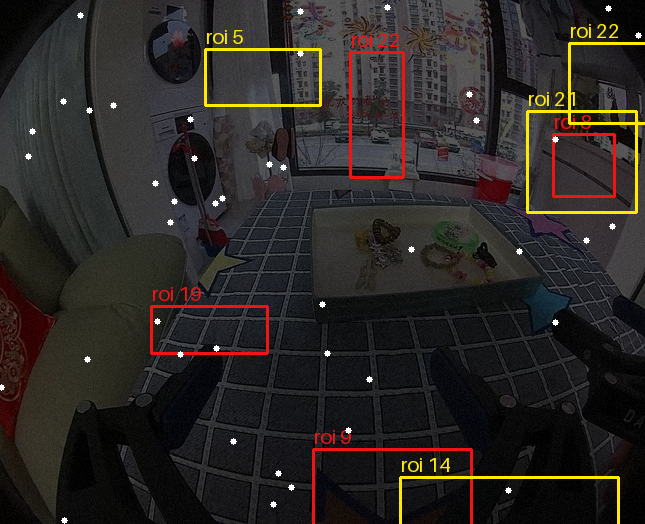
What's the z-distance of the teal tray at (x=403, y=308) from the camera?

23.1 cm.

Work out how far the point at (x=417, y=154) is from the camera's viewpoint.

182.5 cm.

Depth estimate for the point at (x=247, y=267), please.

32.0 cm.

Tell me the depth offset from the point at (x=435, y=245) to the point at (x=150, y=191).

45.7 cm.

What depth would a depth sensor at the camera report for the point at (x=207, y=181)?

150.5 cm.

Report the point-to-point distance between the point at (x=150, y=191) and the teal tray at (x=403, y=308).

101.4 cm.

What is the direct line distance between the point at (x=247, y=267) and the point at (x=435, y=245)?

25.7 cm.

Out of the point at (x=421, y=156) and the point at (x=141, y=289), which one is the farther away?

The point at (x=421, y=156).

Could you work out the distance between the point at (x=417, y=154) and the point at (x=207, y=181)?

167.1 cm.

